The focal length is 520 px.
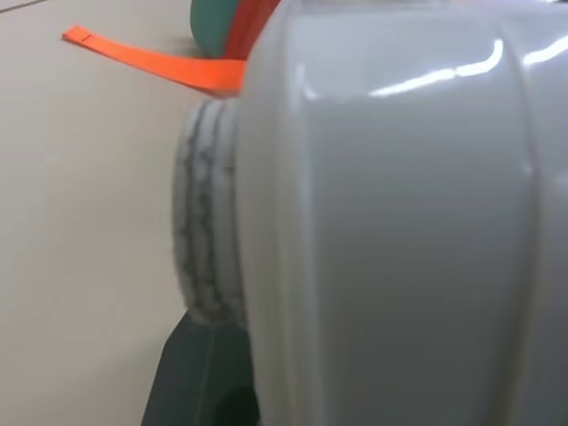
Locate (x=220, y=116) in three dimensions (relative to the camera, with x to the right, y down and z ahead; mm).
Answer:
(-7, -11, 61)

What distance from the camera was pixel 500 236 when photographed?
0.053m

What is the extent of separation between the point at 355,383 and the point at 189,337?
0.026 meters

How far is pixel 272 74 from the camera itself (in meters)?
0.062

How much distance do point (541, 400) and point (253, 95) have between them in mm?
47

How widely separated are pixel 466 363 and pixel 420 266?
1.1cm

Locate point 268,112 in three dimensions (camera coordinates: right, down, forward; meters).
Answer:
(-0.002, -0.011, 0.058)

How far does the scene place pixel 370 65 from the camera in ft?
0.201

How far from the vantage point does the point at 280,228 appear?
53 millimetres

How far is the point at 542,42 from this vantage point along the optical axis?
64mm

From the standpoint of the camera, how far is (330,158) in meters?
0.054

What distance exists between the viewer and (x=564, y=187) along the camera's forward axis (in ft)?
0.175

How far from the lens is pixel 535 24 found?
0.220 feet

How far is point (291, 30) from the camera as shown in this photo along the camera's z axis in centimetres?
6.8

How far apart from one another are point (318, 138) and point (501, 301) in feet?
0.083

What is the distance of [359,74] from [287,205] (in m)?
0.019

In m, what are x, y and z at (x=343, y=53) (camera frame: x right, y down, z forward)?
(0.007, -0.020, 0.063)
